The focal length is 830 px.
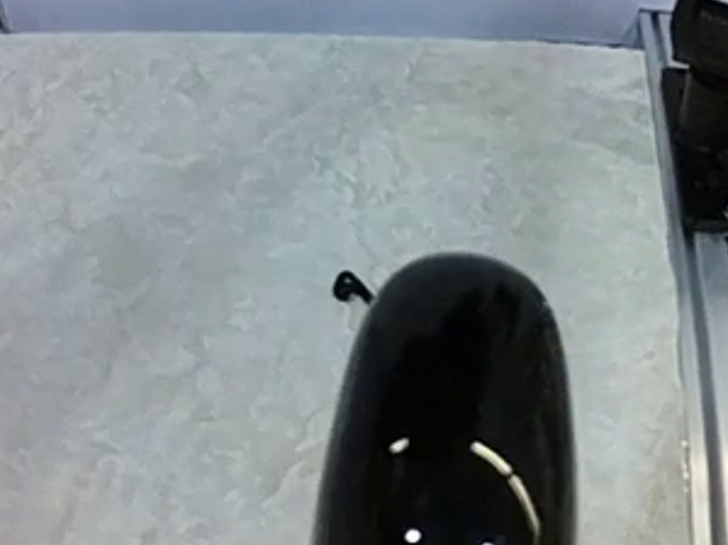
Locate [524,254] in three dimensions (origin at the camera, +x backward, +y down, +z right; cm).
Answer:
(-53.5, -1.1, 10.5)

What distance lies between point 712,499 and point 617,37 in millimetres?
520

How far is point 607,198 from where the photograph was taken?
566mm

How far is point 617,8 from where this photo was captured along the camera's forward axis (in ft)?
2.450

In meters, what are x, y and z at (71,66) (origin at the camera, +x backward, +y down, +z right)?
(-0.765, -0.197, -0.289)

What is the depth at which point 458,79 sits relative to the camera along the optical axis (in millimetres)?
688

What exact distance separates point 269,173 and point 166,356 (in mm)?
179

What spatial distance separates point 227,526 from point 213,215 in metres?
0.247

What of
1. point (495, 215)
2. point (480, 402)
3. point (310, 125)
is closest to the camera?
point (480, 402)

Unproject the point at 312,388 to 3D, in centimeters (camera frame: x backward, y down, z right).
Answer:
(-47.6, 6.7, -3.0)

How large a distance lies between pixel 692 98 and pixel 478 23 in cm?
29.4

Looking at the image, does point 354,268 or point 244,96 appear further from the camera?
point 244,96

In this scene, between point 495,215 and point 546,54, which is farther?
point 546,54

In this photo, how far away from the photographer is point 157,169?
63.5 cm

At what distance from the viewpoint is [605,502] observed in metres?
0.405

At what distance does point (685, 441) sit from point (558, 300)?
0.124 meters

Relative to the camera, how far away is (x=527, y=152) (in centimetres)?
61.0

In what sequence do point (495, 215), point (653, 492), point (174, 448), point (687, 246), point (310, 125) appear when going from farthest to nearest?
point (310, 125) > point (495, 215) > point (687, 246) > point (174, 448) > point (653, 492)

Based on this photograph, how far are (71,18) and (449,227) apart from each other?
0.579 m

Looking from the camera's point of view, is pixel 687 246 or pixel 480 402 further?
pixel 687 246

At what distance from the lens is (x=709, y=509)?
393 millimetres

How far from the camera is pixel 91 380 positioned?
1.608 feet

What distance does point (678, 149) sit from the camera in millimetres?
585
